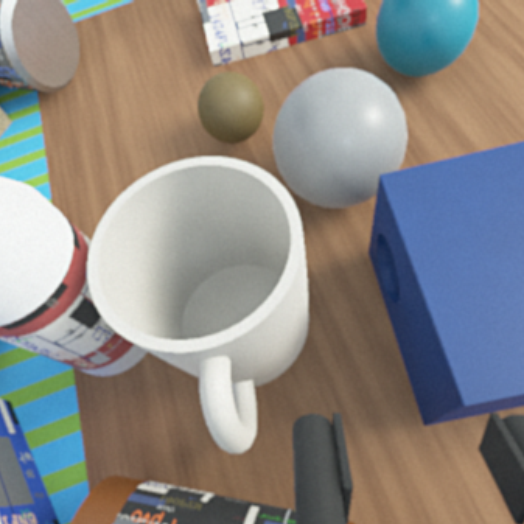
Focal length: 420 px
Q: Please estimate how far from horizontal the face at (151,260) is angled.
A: 88 degrees
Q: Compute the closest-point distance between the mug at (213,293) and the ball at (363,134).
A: 2.9 centimetres
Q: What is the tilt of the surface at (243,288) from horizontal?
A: 0 degrees
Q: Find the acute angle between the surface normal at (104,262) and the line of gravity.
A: 87 degrees
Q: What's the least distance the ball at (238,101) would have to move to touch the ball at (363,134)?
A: 2.4 centimetres
